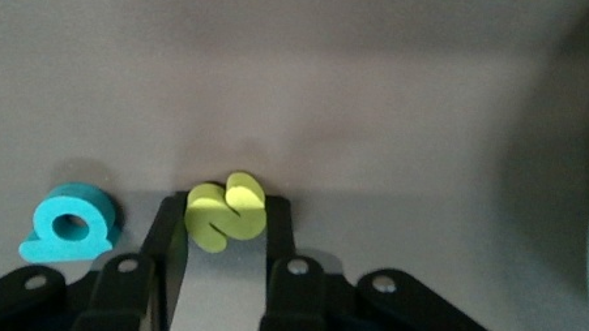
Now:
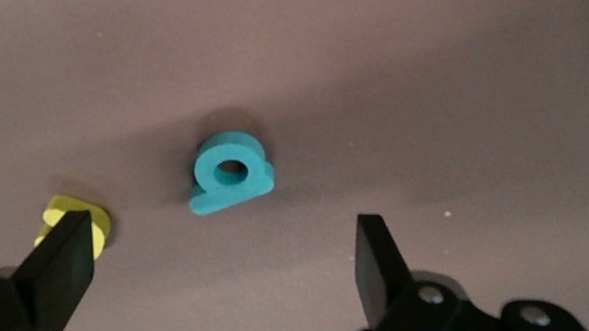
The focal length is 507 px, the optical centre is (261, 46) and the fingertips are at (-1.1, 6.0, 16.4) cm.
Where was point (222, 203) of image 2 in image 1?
[54, 256]
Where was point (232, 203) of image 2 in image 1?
[64, 259]
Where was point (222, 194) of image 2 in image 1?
[56, 247]
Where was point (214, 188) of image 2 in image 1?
[50, 238]
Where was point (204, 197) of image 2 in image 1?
[37, 244]
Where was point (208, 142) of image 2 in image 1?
[58, 189]
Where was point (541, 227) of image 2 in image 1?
out of view
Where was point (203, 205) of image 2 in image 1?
[33, 252]
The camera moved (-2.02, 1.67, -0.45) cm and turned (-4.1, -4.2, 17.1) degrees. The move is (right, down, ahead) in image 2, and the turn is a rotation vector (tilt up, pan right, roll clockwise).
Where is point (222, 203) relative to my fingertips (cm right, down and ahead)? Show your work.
In image 1: (54, 256)
Lens distortion: small
Corrected for the turn = (54, 256) rotated by (4.1, 4.2, -17.1) degrees = (162, 254)
Parallax in x = 162 - 222 = -60 px
Pixels from centre = 162 - 261 = -99 px
Depth = (focal length × move right - pixels from centre × move ahead) / parallax = (507 × (-2.02) - (-99) × (-0.45)) / (-60) = (-1024.14 - 44.55) / (-60) = -1068.69 / (-60) = 17.8 cm
Right of the camera = (x - centre x) × depth / focal length = (222 - 261) × 17.8 / 507 = -1.4 cm
Down from the camera = (y - centre y) × depth / focal length = (203 - 46) × 17.8 / 507 = 5.5 cm
Offset = (right, down, depth) - fingertips = (-1.4, 5.5, 17.8) - (-1.1, 6.0, 16.4) = (-0.3, -0.5, 1.4) cm
Between the fingers? maybe
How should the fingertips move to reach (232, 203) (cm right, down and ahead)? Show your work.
In image 1: (64, 259)
Lens distortion: small
Corrected for the turn = (64, 259) rotated by (4.1, 4.2, -17.1) degrees = (172, 254)
Parallax in x = 172 - 232 = -60 px
Pixels from centre = 172 - 261 = -89 px
Depth = (focal length × move right - pixels from centre × move ahead) / parallax = (507 × (-2.02) - (-89) × (-0.45)) / (-60) = (-1024.14 - 40.05) / (-60) = -1064.19 / (-60) = 17.7 cm
Right of the camera = (x - centre x) × depth / focal length = (232 - 261) × 17.7 / 507 = -1.0 cm
Down from the camera = (y - centre y) × depth / focal length = (203 - 46) × 17.7 / 507 = 5.5 cm
Offset = (right, down, depth) - fingertips = (-1.0, 5.5, 17.7) - (-1.1, 6.0, 16.4) = (0.1, -0.5, 1.3) cm
Between the fingers? maybe
